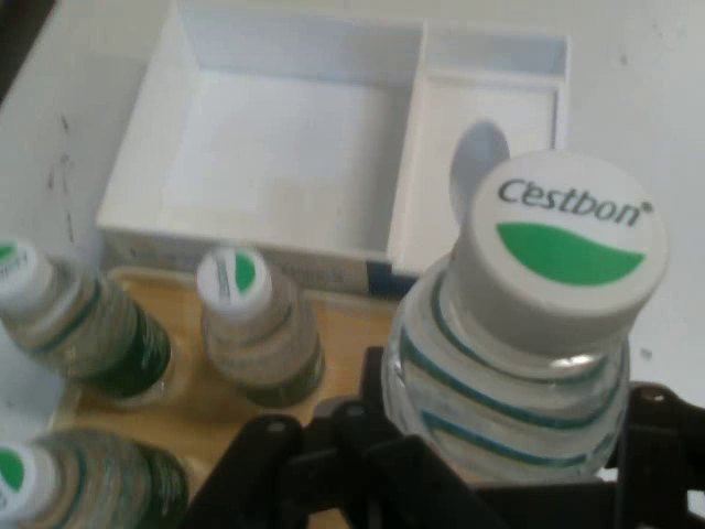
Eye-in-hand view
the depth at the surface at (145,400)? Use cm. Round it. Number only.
45
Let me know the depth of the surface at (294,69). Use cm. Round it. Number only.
56
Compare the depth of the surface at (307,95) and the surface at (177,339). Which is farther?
surface at (307,95)
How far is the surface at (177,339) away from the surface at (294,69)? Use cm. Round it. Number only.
24
